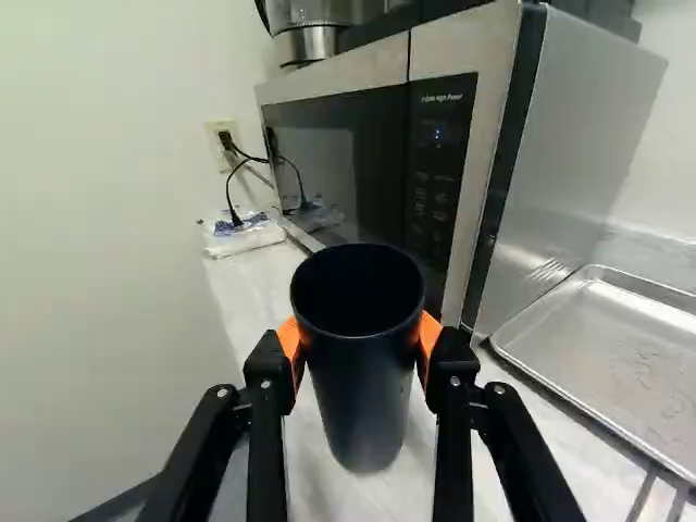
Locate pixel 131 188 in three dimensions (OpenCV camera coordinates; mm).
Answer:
(-465, -170, 522)

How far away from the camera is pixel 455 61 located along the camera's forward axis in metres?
0.173

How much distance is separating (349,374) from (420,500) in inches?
6.79

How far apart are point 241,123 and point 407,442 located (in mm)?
667

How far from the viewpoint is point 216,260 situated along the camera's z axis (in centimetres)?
56.9

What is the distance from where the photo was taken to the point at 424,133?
0.214 m

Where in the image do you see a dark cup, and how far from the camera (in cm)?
(363, 397), 13.1 cm

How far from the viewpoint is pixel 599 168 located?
0.959 feet

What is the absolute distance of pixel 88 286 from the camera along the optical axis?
0.550m

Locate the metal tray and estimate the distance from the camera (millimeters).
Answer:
(619,353), 307 millimeters

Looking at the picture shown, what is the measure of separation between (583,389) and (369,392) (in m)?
0.282

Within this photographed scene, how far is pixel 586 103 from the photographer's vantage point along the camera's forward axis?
0.703 ft

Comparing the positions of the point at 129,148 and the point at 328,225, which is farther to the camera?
the point at 129,148

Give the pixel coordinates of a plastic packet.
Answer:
[246,233]

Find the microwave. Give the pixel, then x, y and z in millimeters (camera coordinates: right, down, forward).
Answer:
(359, 163), at (1, -127, 303)

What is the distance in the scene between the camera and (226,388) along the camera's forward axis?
0.398 feet

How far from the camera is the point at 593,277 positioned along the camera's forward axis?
436 millimetres

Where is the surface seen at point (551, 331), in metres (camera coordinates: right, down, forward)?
(0.256, 0.079, 0.341)

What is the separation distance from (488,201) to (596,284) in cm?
38.1

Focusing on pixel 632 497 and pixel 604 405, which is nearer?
pixel 632 497

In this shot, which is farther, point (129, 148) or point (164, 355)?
point (164, 355)
